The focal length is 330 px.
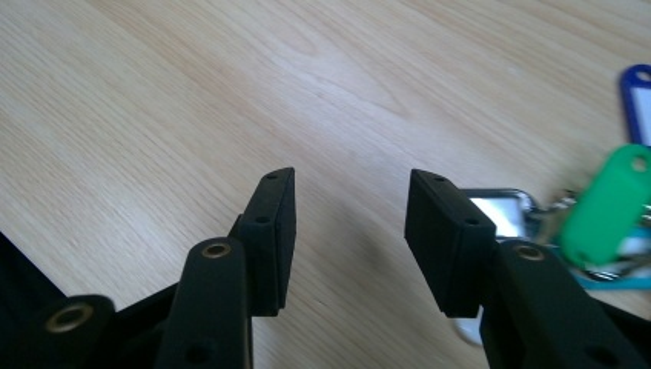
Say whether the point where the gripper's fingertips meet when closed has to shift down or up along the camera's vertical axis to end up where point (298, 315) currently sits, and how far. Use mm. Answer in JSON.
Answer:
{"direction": "down", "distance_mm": 39}

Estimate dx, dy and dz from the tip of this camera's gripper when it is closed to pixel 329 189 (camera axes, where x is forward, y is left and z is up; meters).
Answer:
(0.018, 0.007, 0.004)

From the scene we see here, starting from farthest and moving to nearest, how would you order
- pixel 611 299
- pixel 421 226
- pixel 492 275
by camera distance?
pixel 611 299, pixel 421 226, pixel 492 275

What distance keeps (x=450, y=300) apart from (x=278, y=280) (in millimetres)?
40

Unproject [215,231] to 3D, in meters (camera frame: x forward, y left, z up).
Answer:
(0.125, 0.041, -0.018)

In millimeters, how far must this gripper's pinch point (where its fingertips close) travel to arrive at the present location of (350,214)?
16

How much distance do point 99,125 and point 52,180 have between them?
1.08 inches

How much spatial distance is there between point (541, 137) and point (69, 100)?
0.199 m

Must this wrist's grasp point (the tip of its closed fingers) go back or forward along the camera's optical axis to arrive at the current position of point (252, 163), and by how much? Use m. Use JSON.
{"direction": "forward", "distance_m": 0.020}

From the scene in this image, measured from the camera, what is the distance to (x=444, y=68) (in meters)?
0.147

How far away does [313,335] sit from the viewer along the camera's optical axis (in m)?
0.114

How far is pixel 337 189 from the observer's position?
130 millimetres

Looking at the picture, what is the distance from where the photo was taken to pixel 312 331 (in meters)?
0.115

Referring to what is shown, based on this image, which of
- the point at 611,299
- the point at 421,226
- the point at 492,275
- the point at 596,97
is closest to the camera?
the point at 492,275

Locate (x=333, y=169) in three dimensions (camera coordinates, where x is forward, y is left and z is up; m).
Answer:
(0.132, -0.004, 0.006)

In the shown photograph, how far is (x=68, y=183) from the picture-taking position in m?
0.130

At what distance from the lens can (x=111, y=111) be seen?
13.9cm

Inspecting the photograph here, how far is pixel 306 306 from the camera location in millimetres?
117

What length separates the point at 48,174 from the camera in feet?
0.430

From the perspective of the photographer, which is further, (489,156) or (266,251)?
(489,156)

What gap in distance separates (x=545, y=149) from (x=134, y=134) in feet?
0.553

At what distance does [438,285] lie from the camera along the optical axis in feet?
0.264

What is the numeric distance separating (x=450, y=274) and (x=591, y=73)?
5.31 inches

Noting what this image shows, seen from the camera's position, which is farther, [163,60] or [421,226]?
[163,60]

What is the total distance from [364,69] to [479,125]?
0.178 feet

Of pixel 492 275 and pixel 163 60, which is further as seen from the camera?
pixel 163 60

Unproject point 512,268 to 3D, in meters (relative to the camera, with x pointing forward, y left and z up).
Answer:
(0.063, -0.035, -0.016)
